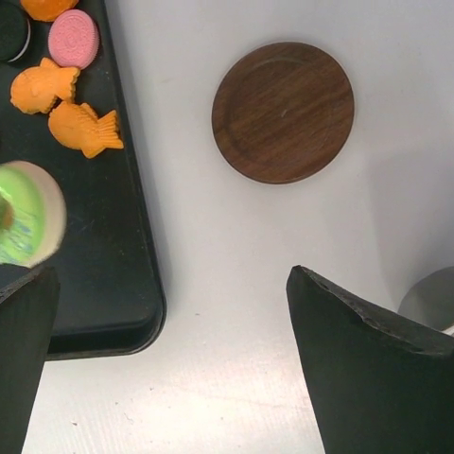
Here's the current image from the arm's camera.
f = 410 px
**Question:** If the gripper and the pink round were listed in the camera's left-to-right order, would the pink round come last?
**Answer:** no

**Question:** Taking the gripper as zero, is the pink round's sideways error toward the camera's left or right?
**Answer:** left

